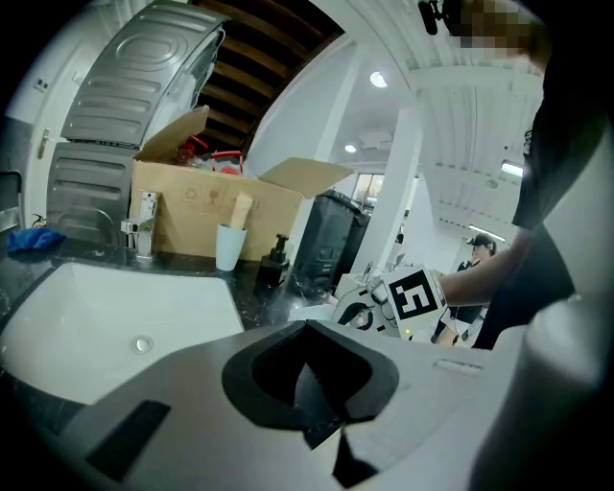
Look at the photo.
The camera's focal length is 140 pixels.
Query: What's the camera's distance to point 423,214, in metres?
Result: 3.70
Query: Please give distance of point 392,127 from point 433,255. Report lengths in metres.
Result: 3.68
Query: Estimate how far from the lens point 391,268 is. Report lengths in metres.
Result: 2.01
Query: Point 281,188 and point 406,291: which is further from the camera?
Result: point 281,188
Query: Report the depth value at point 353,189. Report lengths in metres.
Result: 5.41
